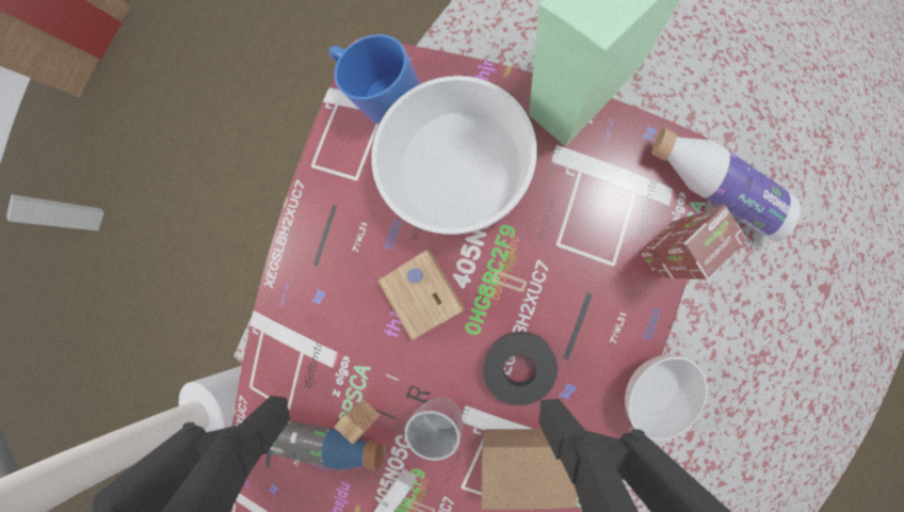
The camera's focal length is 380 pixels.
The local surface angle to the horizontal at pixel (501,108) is 82°.
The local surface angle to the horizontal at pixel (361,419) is 90°.
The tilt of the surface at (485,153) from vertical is 90°.
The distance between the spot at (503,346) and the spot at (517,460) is 110 millimetres.
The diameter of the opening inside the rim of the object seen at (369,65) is 67 millimetres.
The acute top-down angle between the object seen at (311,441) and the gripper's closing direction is 1°.
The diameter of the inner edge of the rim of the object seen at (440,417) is 45 millimetres.
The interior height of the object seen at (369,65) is 74 millimetres.
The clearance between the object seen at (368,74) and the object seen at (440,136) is 6 millimetres.
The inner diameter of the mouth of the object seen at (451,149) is 136 millimetres.
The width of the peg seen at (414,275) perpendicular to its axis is 14 millimetres.
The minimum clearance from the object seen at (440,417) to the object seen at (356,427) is 46 millimetres.
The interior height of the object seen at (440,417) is 56 millimetres.
